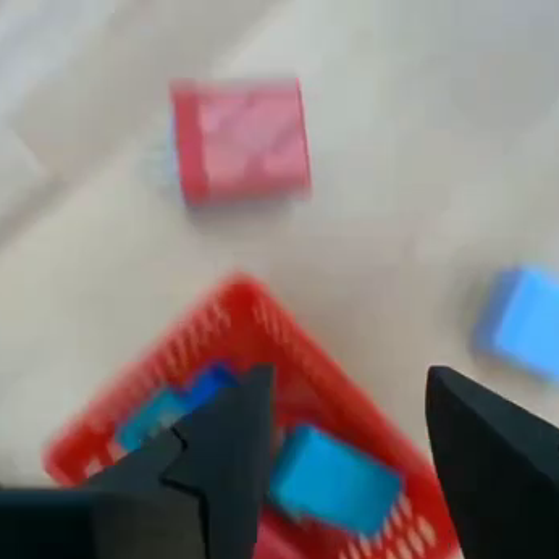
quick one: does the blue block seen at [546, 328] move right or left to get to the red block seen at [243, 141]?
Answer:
Left.
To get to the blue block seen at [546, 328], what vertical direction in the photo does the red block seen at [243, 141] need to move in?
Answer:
Down.
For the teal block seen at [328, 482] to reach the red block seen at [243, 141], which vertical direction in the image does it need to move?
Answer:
Up.
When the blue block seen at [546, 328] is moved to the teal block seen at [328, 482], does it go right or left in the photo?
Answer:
Left.
